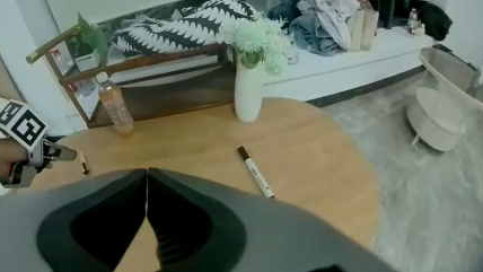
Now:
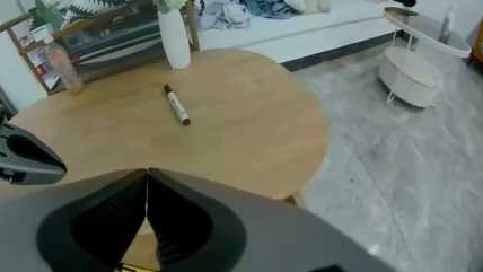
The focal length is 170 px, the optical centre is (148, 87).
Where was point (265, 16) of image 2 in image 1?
[311, 50]
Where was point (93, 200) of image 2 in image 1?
on the gripper
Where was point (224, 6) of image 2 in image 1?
hidden
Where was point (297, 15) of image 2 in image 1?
[342, 52]
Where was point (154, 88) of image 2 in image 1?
[223, 146]
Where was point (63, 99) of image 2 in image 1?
[110, 139]
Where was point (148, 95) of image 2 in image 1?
[219, 155]
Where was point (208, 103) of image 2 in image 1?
[286, 174]
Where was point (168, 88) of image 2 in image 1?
[243, 152]
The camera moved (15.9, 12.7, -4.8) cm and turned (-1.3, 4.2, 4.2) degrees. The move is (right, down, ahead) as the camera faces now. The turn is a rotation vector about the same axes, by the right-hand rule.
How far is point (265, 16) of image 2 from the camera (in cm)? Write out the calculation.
Match in image 1: (311, 50)
Lens distortion: too large to triangulate
Depth by eye ≈ 84.4 cm
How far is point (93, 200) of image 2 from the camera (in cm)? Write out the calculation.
Match in image 1: it moves with the camera, so can't triangulate
Depth by eye ≈ 6.2 cm
